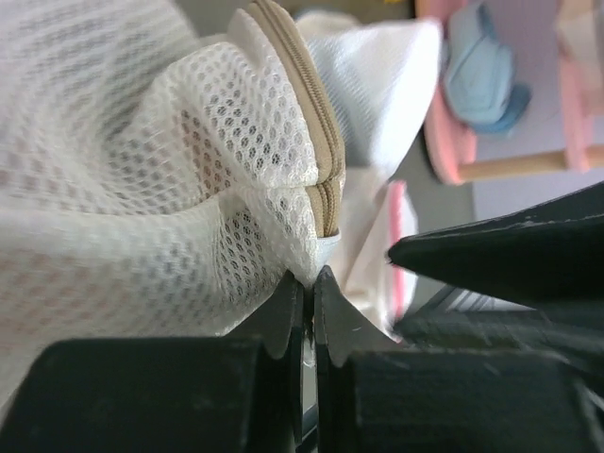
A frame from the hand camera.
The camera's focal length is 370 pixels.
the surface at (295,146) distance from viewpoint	12.7 centimeters
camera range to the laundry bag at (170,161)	13.7 centimeters
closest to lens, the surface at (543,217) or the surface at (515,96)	the surface at (543,217)
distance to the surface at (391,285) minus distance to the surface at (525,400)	26.6 centimeters
